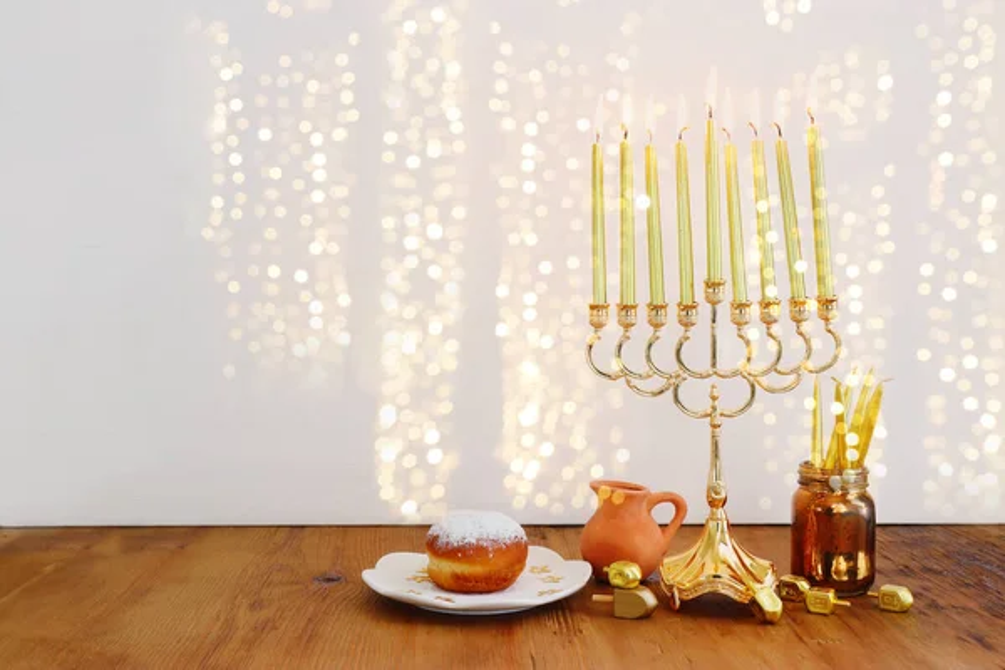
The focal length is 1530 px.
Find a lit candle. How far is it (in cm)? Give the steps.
Pixel: (819, 203)
Edges: (811, 79), (826, 297)
Size in pixels = √((826 - 811)² + (297 - 79)²) = 219 px
Physical size ≈ 17.2 cm
Depth = focal length · physical size / size in pixels = 1530 · 17.2 / 219 = 120.2 cm
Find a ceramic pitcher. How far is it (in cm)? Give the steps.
Pixel: (628, 526)
Edges: (583, 553), (679, 496)
Size in pixels = √((679 - 583)² + (553 - 496)²) = 112 px
Physical size ≈ 9.0 cm
Depth = focal length · physical size / size in pixels = 1530 · 9.0 / 112 = 122.9 cm
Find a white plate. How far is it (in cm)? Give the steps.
Pixel: (510, 600)
Edges: (367, 585), (588, 580)
Size in pixels = √((588 - 367)² + (585 - 580)²) = 221 px
Physical size ≈ 17.3 cm
Depth = focal length · physical size / size in pixels = 1530 · 17.3 / 221 = 119.8 cm
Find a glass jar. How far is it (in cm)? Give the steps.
Pixel: (834, 530)
Edges: (826, 469), (843, 595)
Size in pixels = √((843 - 826)² + (595 - 469)²) = 127 px
Physical size ≈ 10.0 cm
Depth = focal length · physical size / size in pixels = 1530 · 10.0 / 127 = 120.5 cm
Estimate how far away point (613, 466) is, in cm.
148.9
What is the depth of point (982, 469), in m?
1.504
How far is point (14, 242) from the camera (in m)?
1.467
